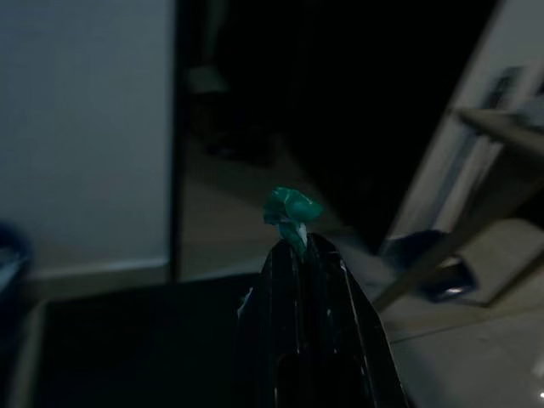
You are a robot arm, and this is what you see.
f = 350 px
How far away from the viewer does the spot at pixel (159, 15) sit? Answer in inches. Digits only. 25.2
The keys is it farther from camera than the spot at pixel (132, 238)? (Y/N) Not in frame
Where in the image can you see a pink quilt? Not visible
